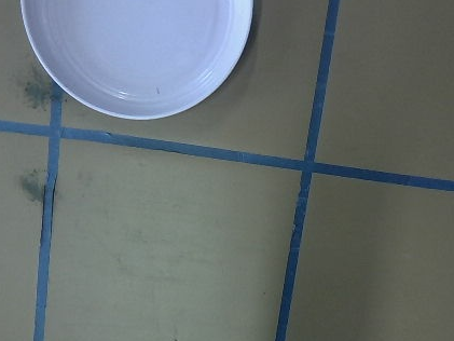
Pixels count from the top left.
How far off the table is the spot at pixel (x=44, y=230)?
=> 0.0 centimetres.
